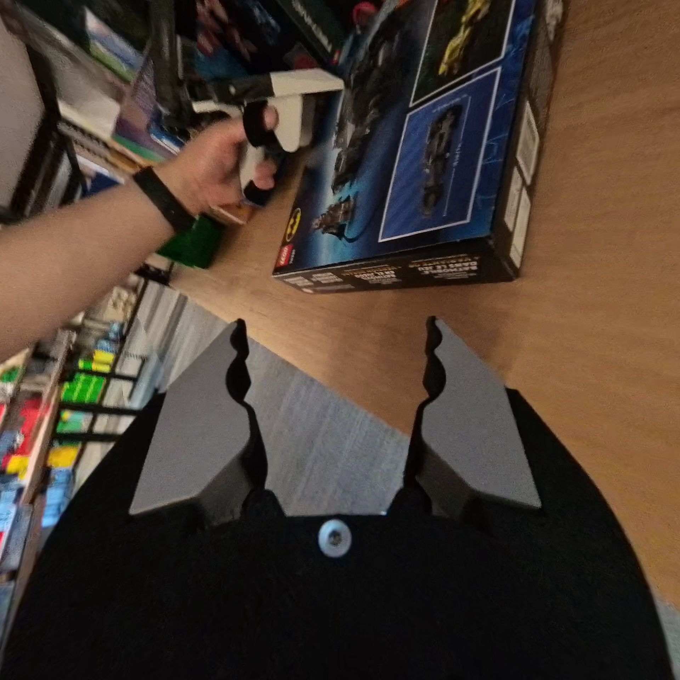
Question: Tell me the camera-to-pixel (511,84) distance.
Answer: about 137 millimetres

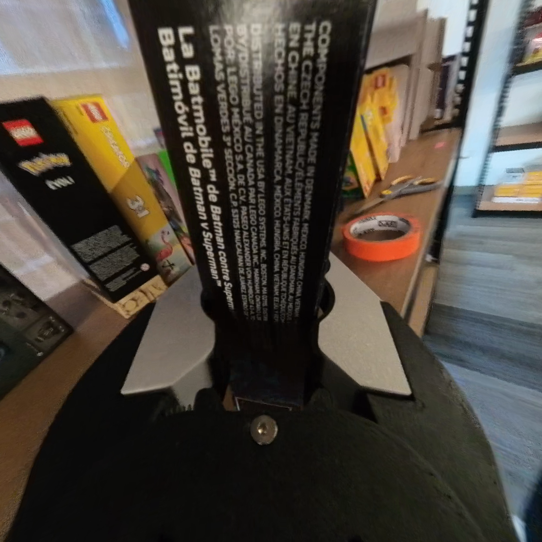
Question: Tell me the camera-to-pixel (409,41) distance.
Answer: about 384 millimetres

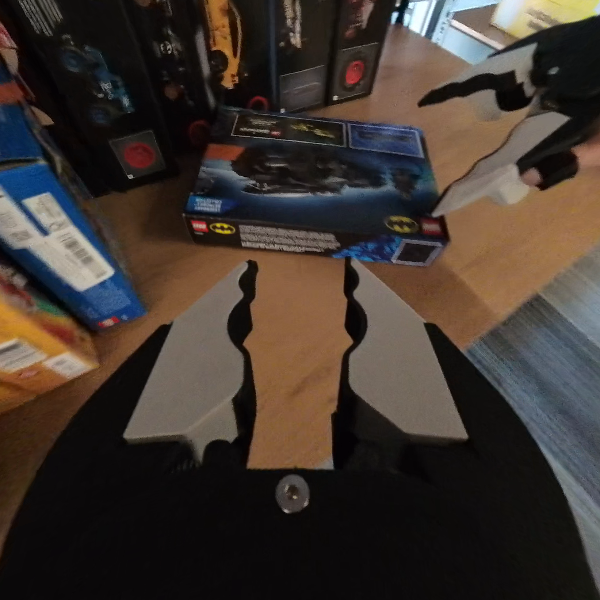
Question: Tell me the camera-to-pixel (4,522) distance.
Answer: about 203 millimetres

